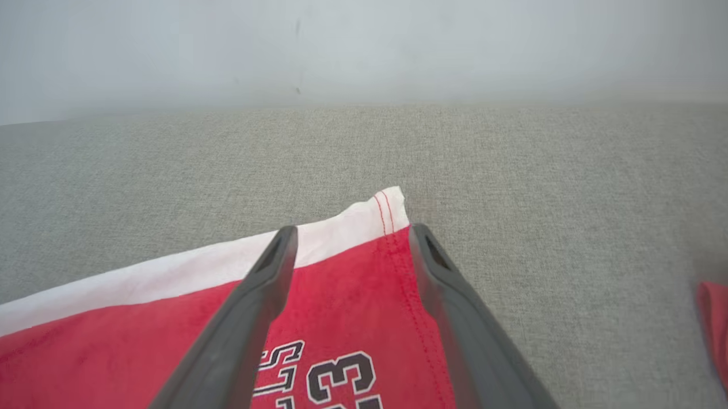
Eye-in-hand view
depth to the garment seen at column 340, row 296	155 millimetres
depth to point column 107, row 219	214 millimetres
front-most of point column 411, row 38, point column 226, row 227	Point column 226, row 227
